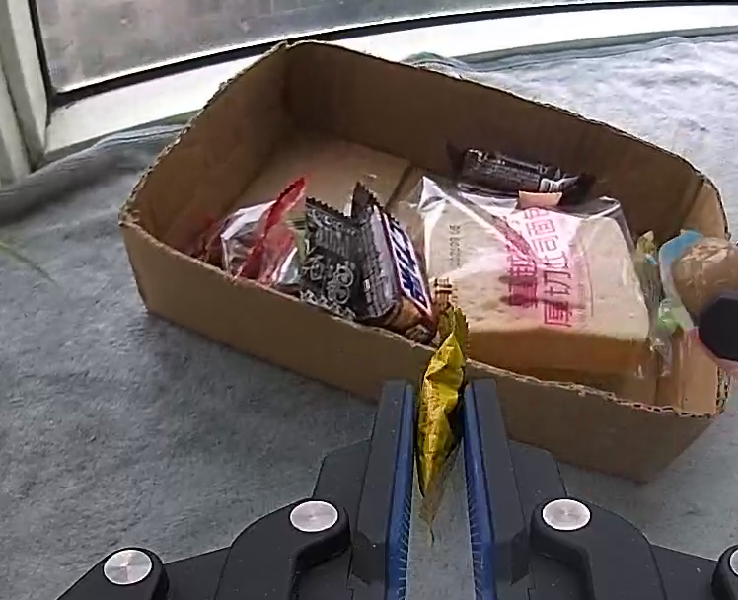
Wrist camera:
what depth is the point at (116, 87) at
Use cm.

I'd estimate 35 cm.

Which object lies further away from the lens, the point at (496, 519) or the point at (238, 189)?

I think the point at (238, 189).

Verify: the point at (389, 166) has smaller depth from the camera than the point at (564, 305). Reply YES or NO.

NO

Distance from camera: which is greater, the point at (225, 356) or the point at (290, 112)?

The more distant is the point at (290, 112).

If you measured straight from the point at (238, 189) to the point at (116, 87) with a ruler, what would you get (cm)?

They're about 12 cm apart.

